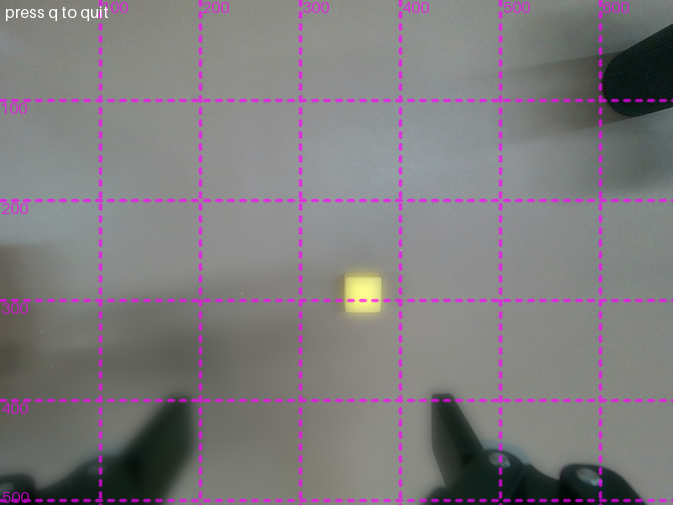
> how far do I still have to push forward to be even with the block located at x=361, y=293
around 0.406 meters
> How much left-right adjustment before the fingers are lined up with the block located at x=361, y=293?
0.047 meters to the right
